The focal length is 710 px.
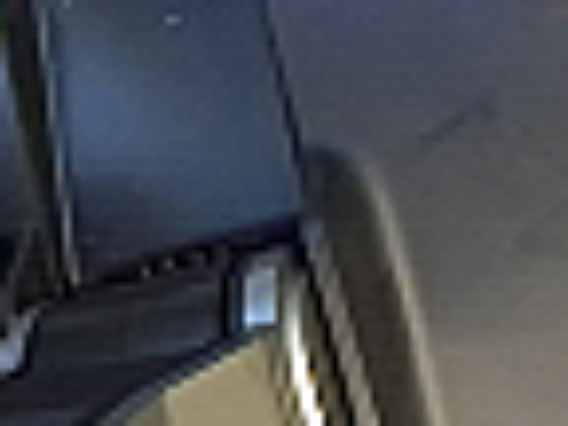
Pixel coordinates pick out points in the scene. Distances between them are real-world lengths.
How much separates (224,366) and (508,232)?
0.561ft

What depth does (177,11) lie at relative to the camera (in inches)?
18.12

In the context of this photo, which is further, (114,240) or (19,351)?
(114,240)

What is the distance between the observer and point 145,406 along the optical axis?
0.839 feet

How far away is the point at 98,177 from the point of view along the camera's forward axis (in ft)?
1.600

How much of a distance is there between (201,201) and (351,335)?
0.134 m

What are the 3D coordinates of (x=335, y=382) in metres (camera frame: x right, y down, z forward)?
(0.024, 0.084, 0.362)

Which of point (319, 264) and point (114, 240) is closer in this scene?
point (319, 264)

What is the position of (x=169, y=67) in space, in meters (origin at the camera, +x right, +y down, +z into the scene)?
(-0.076, -0.097, 0.465)

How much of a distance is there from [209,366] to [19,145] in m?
0.271

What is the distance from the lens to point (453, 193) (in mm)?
393

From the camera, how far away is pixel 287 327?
1.140ft

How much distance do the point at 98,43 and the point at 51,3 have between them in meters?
0.051

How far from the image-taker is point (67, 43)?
0.494 meters

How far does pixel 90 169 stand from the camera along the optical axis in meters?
0.489

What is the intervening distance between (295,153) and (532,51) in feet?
0.426

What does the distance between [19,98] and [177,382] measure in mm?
301

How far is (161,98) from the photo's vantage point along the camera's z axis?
0.469 m

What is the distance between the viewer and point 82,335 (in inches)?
14.03

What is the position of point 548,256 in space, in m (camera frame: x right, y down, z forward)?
(0.129, 0.022, 0.387)
